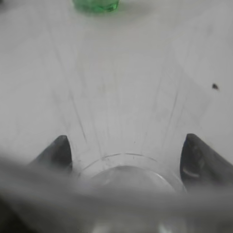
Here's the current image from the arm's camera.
### How far apart are point 15,211 and point 7,219 in real space, point to point?
~6 mm

### how far point 16,211 from point 4,216
~6 mm

### I'd like the distance from the camera to point 15,211.
~68 mm

### Estimate depth: point 7,219.
~62 mm

### Along the viewing direction, how far away is point 16,211?
~69 mm

### What's the range from the camera to point 4,216?
~63 mm

